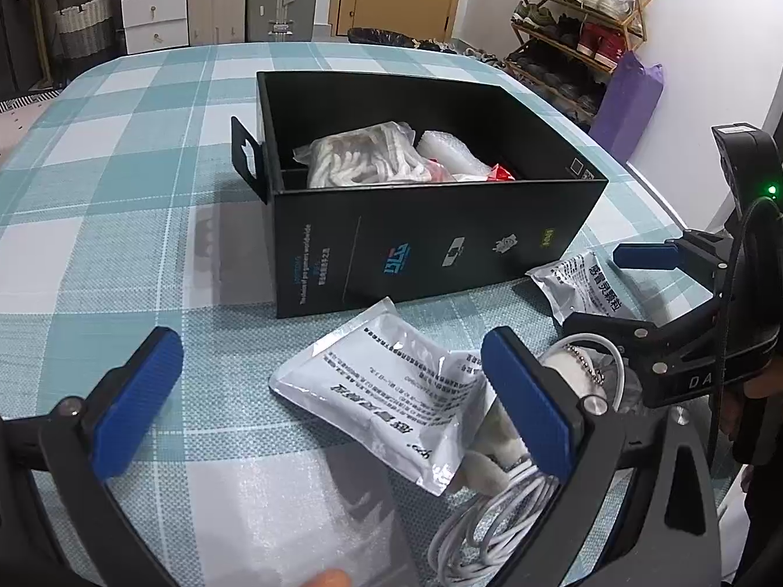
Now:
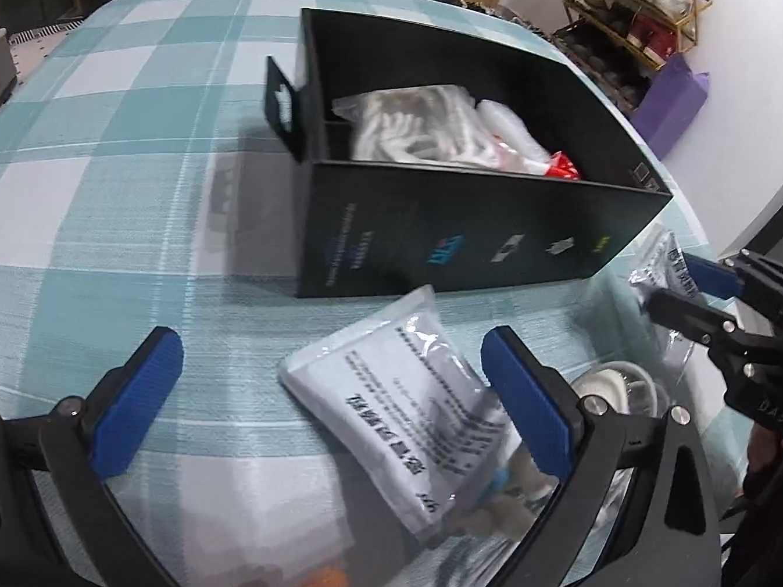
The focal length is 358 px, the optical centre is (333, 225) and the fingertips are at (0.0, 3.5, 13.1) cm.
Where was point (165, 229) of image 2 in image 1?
[158, 273]
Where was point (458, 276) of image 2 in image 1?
[415, 283]
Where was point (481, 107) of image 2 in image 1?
[423, 138]
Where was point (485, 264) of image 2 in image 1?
[437, 269]
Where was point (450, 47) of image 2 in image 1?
[395, 89]
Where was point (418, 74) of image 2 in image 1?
[365, 117]
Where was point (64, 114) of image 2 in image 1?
[55, 180]
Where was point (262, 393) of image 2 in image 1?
[255, 400]
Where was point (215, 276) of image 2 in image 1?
[206, 308]
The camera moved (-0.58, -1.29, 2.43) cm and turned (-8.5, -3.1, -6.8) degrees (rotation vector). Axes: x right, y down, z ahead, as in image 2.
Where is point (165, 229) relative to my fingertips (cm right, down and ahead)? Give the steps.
In image 1: (158, 273)
Lens distortion: too large to triangulate
Depth by eye ≈ 15.3 cm
Right of the camera ≈ -7.8 cm
Down from the camera ≈ 0.2 cm
From the fingertips = (right, down, depth) - fingertips = (-7.8, 0.2, 15.3) - (0.0, 3.5, 13.1) = (-7.8, -3.3, 2.2) cm
Would the fingertips close on that exact spot? no
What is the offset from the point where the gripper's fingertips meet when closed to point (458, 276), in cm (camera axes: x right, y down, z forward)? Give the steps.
In image 1: (415, 283)
Lens distortion: small
With the camera's turn undone = (415, 283) rotated by (8.5, 3.1, 6.8) degrees = (430, 240)
Shift in y = 240 - 276 = -36 px
Pixels from centre = 240 - 225 = 15 px
Depth = (focal length * move down - pixels from centre * move ahead) / shift = (358 * (-1.29) - 15 * 2.43) / (-36) = (-461.82 - 36.45) / (-36) = -498.27 / (-36) = 13.8 cm
Right of the camera ≈ 5.1 cm
Down from the camera ≈ 2.1 cm
From the fingertips = (right, down, depth) - fingertips = (5.1, 2.1, 13.8) - (0.0, 3.5, 13.1) = (5.1, -1.4, 0.7) cm
Would the fingertips close on that exact spot? no
